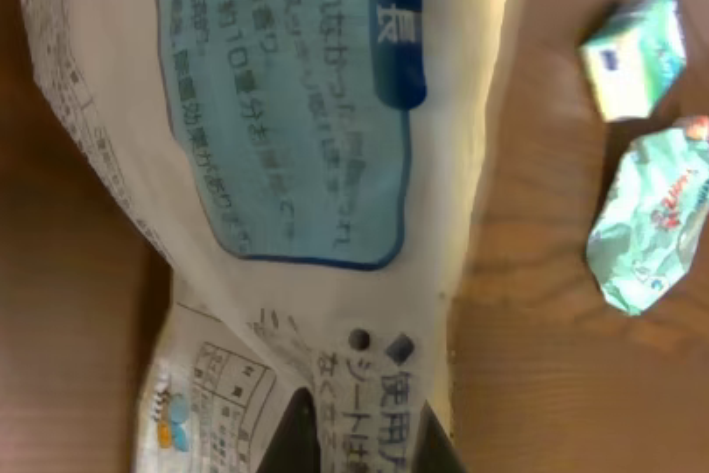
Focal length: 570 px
Based on the photo, the length of the teal packet @ [643, 239] is estimated at 12.4cm.
